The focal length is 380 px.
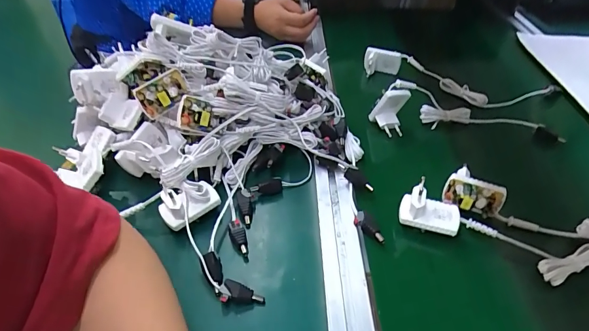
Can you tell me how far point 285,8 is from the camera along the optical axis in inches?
28.76

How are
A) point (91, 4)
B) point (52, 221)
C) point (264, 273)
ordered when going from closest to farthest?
point (52, 221), point (264, 273), point (91, 4)

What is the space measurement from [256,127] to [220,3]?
424 millimetres

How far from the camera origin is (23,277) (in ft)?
0.762

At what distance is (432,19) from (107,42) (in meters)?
0.888

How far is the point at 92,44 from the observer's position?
114.6cm

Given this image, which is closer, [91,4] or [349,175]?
[349,175]

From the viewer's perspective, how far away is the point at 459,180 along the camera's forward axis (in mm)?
423

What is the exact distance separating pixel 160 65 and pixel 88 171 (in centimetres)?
14.6

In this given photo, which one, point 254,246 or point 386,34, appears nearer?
point 254,246

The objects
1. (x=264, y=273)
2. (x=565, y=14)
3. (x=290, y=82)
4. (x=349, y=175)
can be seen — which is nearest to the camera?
(x=264, y=273)

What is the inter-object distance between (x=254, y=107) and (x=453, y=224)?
0.827ft

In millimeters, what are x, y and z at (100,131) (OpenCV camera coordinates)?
(-243, -43, 478)

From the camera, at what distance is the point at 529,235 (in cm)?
42.3

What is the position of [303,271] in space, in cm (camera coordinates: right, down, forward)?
(0.9, 10.3, 37.0)

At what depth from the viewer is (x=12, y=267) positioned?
229 mm

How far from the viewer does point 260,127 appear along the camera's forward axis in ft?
1.505

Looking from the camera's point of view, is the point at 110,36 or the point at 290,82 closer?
the point at 290,82

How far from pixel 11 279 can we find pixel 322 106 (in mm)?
382

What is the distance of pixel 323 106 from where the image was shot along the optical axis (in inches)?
20.26

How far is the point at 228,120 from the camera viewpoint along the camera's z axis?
1.469 feet

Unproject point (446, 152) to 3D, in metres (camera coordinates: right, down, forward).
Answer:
(0.227, -0.019, 0.571)

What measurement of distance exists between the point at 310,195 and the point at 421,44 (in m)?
0.733
